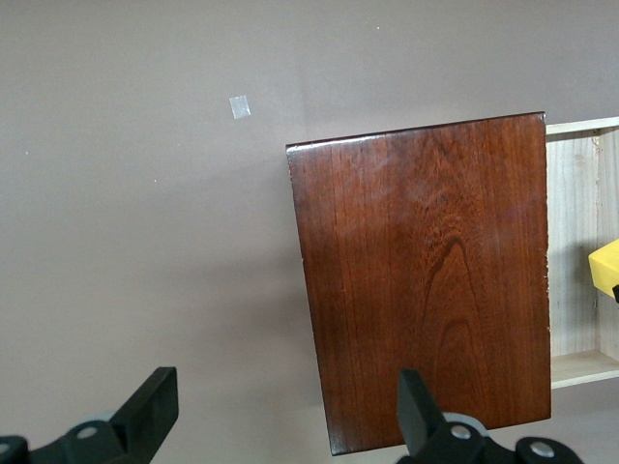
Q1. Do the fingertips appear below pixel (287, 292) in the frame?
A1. yes

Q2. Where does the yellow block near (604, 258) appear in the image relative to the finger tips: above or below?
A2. above

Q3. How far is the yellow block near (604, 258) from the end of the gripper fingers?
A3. approximately 44.9 centimeters

